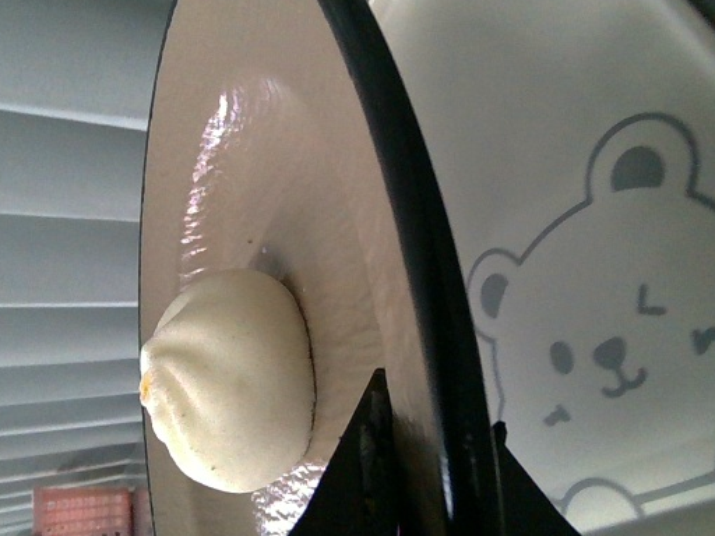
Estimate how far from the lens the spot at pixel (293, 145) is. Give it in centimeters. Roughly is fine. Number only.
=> 13
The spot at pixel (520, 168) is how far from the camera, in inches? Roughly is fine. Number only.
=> 8
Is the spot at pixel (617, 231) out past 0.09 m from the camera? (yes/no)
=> yes
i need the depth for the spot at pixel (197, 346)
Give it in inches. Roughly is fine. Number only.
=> 5
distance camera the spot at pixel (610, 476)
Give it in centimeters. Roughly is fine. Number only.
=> 15
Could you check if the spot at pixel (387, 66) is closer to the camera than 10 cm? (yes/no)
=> yes
